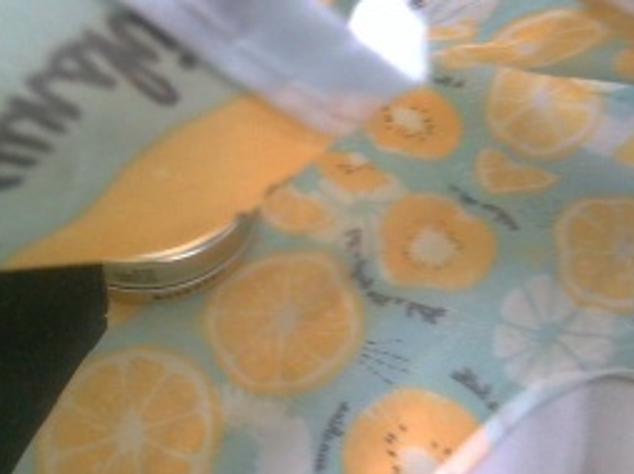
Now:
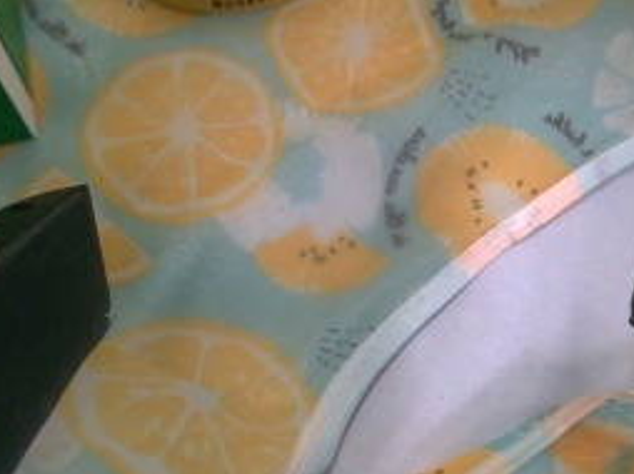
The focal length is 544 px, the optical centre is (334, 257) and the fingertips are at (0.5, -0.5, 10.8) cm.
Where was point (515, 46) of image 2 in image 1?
[424, 309]
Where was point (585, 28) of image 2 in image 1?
[481, 288]
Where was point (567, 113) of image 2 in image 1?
[472, 368]
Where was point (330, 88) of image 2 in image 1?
[263, 365]
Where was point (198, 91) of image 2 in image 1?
[143, 389]
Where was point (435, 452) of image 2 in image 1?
out of view
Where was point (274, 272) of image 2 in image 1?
out of view
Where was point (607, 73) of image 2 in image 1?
[504, 326]
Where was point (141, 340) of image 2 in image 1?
out of view
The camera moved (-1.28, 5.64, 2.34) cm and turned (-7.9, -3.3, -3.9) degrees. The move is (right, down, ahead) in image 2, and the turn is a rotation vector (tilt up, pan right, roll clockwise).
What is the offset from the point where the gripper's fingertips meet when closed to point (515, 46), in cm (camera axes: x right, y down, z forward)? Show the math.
In image 1: (424, 309)
Lens distortion: small
With the camera's turn undone = (424, 309) rotated by (7.9, 3.3, 3.9) degrees = (455, 241)
Disparity in y = 241 - 46 = 195 px
Pixels from centre = 241 - 257 = -16 px
Depth = (focal length * move down - pixels from centre * move ahead) / disparity = (544 * 5.64 - (-16) * 2.34) / 195 = (3068.16 - (-37.44)) / 195 = 3105.6 / 195 = 15.9 cm
Right of the camera = (x - centre x) * depth / focal length = (515 - 334) * 15.9 / 544 = 5.3 cm
Down from the camera = (y - centre y) * depth / focal length = (46 - 257) * 15.9 / 544 = -6.2 cm
From the fingertips = (right, down, depth) - fingertips = (5.3, -6.2, 15.9) - (0.5, -0.5, 10.8) = (4.8, -5.7, 5.1) cm
Between the fingers? no
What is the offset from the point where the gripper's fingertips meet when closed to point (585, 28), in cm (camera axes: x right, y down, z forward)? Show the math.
In image 1: (481, 288)
Lens distortion: small
With the camera's turn undone = (481, 288) rotated by (7.9, 3.3, 3.9) degrees = (515, 224)
Disparity in y = 224 - 28 = 196 px
Pixels from centre = 224 - 257 = -33 px
Depth = (focal length * move down - pixels from centre * move ahead) / disparity = (544 * 5.64 - (-33) * 2.34) / 196 = (3068.16 - (-77.22)) / 196 = 3145.38 / 196 = 16.0 cm
Right of the camera = (x - centre x) * depth / focal length = (585 - 334) * 16.0 / 544 = 7.4 cm
Down from the camera = (y - centre y) * depth / focal length = (28 - 257) * 16.0 / 544 = -6.7 cm
From the fingertips = (right, down, depth) - fingertips = (7.4, -6.7, 16.0) - (0.5, -0.5, 10.8) = (6.9, -6.2, 5.2) cm
Between the fingers? no
